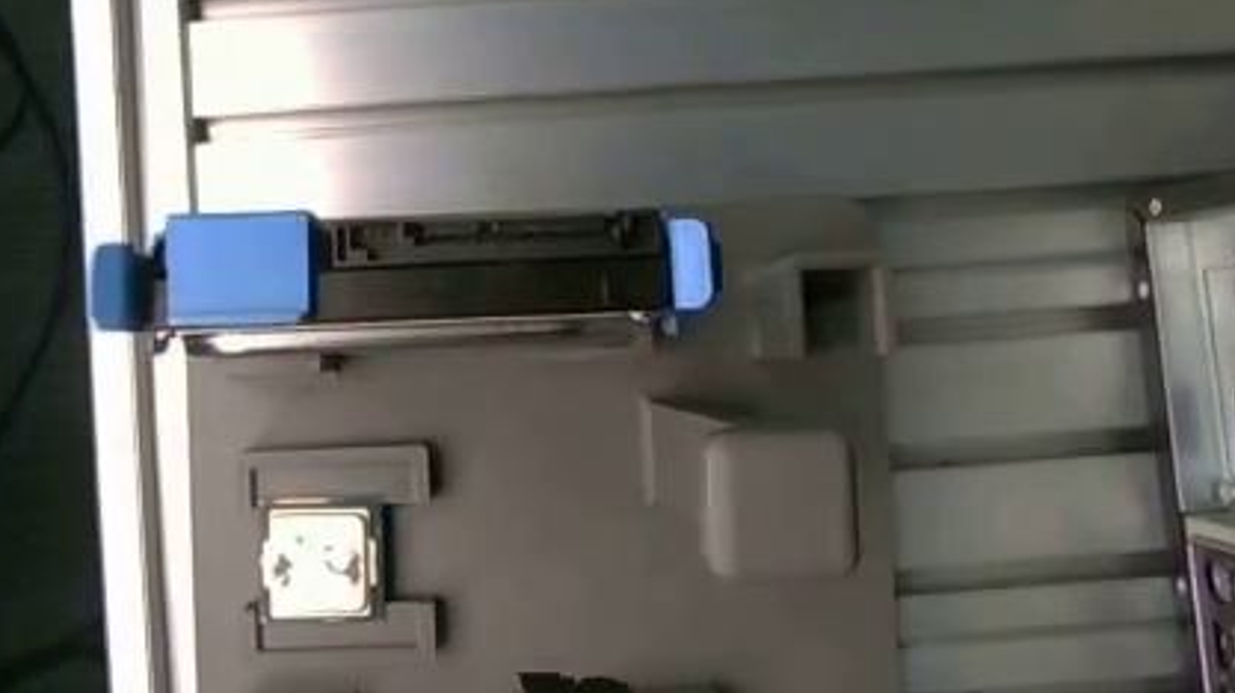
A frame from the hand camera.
Which way should the camera pan to bring the square metal chip at 318,549 to the centre of the view, left or right?
(A) right
(B) left
B
If this photo were rotated 180 degrees, which side would the square metal chip at 318,549 be on, right or left?
(A) right
(B) left
A
